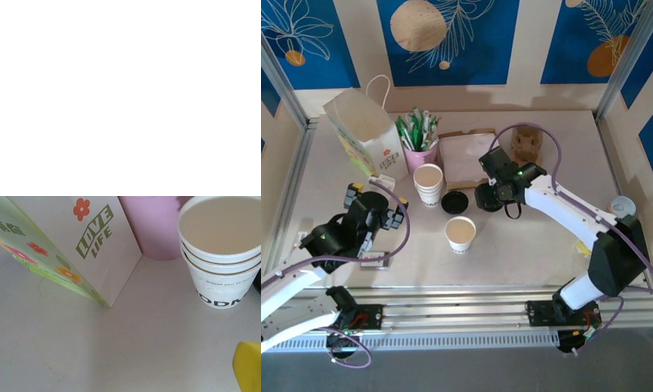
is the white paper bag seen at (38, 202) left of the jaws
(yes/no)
yes
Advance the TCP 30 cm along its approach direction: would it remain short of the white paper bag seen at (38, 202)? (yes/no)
no
